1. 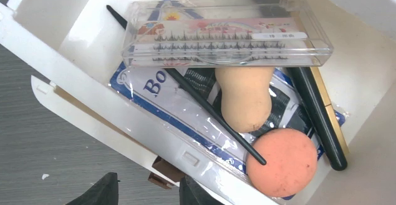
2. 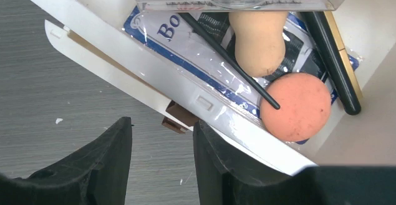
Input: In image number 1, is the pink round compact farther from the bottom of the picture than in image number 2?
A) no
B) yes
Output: A) no
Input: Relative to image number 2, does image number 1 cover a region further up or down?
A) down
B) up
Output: B) up
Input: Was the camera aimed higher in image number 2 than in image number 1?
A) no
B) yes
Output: A) no
